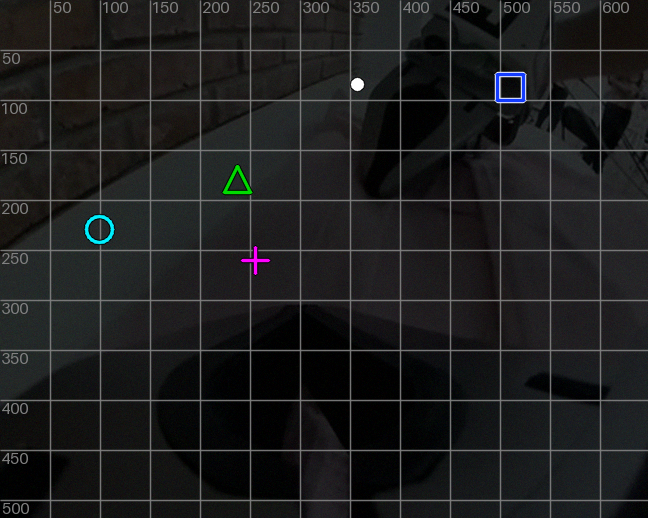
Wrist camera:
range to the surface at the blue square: 119 mm.
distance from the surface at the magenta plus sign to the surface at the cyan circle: 112 mm.
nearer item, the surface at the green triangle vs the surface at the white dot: The surface at the green triangle.
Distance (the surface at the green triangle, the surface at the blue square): 210 mm.
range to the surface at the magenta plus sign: 137 mm.
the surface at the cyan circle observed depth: 129 mm.
